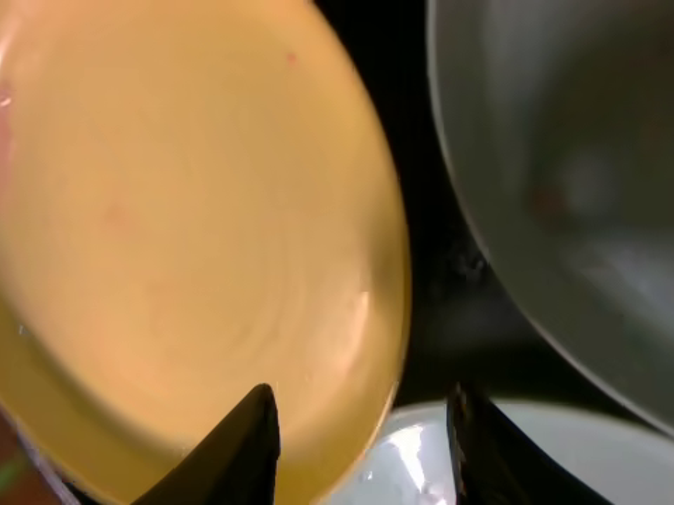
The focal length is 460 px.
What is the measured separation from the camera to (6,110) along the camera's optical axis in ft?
0.533

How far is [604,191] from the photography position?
104 mm

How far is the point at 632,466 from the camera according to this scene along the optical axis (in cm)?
12.1

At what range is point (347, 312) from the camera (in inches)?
5.04

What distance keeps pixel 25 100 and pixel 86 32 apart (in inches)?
1.51

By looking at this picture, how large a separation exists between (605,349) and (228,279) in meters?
0.108

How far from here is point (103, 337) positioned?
18.0 centimetres

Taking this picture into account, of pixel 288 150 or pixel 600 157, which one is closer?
pixel 600 157

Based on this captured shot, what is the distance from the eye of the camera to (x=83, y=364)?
0.185 metres

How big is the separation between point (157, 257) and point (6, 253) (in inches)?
2.92

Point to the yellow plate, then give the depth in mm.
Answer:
(157, 240), 154 mm

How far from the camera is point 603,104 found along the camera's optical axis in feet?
0.324

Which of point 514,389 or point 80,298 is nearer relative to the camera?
point 514,389

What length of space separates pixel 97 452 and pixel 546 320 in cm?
17.0

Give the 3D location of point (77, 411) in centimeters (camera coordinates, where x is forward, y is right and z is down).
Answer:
(18.3, -10.3, 6.3)

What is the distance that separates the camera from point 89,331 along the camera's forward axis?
0.181 m

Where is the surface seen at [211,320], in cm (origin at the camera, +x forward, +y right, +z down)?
(15.5, -4.2, 2.3)
